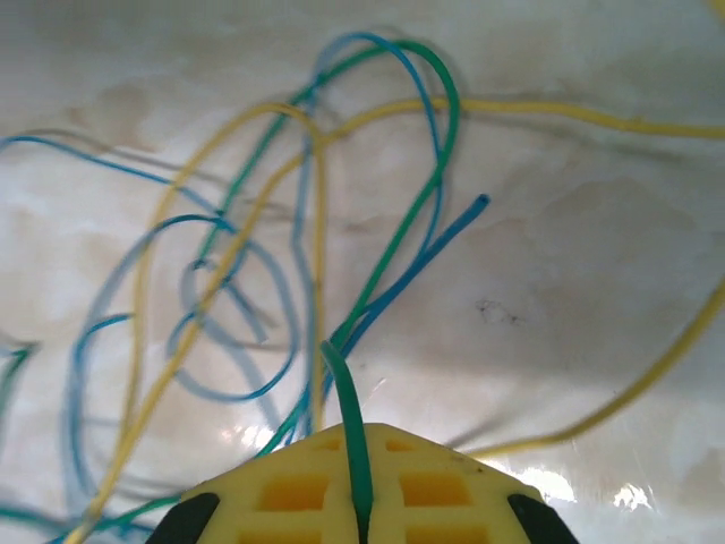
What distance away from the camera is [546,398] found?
0.460 ft

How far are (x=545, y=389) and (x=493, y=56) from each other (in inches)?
4.17

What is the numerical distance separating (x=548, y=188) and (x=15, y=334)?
21.7 cm

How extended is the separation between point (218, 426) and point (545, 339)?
12.1 centimetres

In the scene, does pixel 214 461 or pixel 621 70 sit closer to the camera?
pixel 621 70

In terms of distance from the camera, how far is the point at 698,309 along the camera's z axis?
0.13 meters

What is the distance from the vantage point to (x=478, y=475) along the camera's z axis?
6.9 cm

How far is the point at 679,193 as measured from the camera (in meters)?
0.13

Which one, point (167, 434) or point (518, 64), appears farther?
point (167, 434)

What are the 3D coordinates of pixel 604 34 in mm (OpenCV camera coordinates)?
(72, -72, 131)

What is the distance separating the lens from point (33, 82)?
0.585 feet

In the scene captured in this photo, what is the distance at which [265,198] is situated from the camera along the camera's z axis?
0.519ft

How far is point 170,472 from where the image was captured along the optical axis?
17.3cm

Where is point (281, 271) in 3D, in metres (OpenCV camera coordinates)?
(-0.029, -0.002, 0.158)

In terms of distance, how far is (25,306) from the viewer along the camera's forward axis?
185 mm

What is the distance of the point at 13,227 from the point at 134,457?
0.355 ft

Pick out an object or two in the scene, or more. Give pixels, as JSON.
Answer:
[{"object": "green cable", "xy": [352, 397]}]
